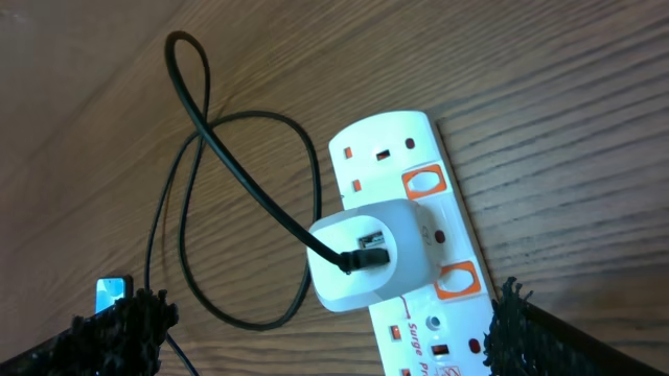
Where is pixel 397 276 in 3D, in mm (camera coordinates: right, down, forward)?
(30, 41, 155)

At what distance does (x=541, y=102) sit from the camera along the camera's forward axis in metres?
0.181

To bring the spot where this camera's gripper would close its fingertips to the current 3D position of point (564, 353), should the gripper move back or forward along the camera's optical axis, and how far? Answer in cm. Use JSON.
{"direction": "back", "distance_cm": 2.7}

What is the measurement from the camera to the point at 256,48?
31.5cm

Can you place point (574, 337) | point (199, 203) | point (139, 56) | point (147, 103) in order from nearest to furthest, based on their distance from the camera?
1. point (574, 337)
2. point (199, 203)
3. point (147, 103)
4. point (139, 56)

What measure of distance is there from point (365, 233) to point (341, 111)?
0.119 metres

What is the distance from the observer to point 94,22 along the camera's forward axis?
1.333 ft

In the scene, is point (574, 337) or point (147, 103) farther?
point (147, 103)

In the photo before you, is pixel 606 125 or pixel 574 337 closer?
pixel 574 337

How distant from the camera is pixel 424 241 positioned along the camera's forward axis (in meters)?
0.155

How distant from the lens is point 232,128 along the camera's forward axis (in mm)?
321

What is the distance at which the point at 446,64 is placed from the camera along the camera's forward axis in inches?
8.36

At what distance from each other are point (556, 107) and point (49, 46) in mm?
557

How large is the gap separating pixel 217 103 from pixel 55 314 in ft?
1.446

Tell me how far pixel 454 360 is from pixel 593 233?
92mm

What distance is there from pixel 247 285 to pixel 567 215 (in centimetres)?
23.5

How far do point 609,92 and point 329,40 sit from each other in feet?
0.609

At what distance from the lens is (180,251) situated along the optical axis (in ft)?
1.114

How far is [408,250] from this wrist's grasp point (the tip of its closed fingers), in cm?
6.9

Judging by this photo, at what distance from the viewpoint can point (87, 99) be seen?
532mm

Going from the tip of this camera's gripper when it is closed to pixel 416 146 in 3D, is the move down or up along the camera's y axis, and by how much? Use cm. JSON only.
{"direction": "up", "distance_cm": 5.7}

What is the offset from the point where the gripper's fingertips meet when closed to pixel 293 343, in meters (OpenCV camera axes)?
(-0.029, 0.083, 0.160)

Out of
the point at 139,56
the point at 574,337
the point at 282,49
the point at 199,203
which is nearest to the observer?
the point at 574,337

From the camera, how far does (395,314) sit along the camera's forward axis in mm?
186

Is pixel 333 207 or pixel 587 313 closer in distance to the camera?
pixel 587 313

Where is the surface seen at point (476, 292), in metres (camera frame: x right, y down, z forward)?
(0.072, 0.053, 0.169)

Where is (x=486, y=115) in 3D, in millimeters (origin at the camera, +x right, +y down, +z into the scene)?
(90, -41, 195)
